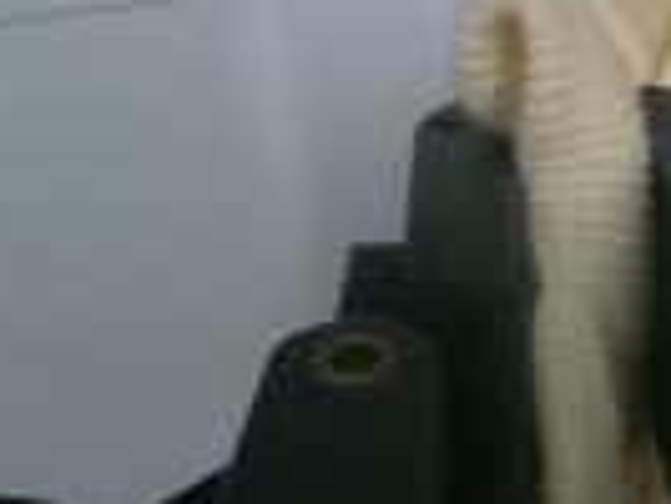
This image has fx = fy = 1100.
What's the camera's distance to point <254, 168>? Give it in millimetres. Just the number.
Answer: 129
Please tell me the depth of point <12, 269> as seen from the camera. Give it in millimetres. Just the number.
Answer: 127
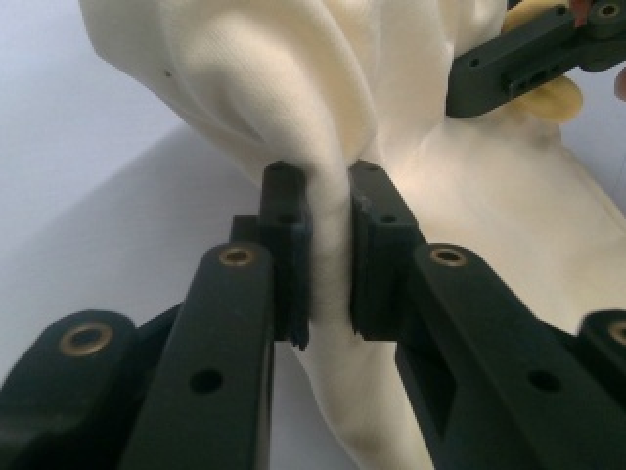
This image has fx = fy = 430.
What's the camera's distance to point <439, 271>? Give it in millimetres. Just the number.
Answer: 73
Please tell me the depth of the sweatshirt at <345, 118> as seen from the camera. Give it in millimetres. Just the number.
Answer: 101
